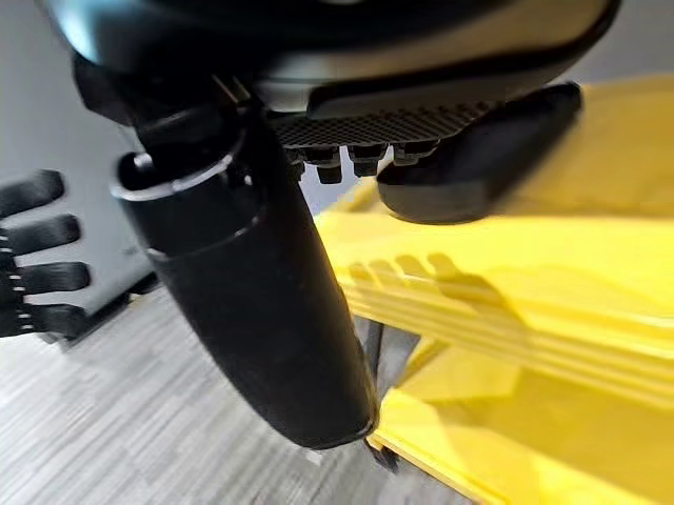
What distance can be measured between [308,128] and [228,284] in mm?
41

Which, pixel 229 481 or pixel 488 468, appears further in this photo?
pixel 229 481

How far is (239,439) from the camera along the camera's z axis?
90.5cm

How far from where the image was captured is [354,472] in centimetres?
72.1

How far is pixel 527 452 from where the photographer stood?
1.578 ft

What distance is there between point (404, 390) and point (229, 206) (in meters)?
0.669

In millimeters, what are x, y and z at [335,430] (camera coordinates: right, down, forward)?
(0, 47, 89)

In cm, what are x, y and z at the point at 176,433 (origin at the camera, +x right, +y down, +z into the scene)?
(-50.5, 54.0, 100.5)

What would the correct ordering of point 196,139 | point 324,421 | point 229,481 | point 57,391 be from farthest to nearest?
1. point 57,391
2. point 229,481
3. point 324,421
4. point 196,139

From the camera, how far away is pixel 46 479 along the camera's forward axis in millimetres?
1026

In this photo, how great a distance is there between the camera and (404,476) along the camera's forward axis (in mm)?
688

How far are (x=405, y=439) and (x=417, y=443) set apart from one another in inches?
0.86

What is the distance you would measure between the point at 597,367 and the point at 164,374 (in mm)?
1464

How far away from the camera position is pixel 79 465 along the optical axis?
103.4cm

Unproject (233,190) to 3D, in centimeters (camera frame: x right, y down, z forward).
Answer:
(-1.8, -1.3, 5.5)

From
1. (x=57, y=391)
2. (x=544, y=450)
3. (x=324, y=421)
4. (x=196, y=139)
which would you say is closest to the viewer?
(x=196, y=139)

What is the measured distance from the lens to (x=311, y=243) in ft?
0.223

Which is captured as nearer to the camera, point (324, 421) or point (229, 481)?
point (324, 421)

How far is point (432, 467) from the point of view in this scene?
51.5 centimetres

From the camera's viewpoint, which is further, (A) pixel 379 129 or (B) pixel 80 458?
(B) pixel 80 458

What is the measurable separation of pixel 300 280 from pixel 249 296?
0.011 m

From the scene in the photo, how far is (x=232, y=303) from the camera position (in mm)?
65

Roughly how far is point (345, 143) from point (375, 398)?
0.075 m
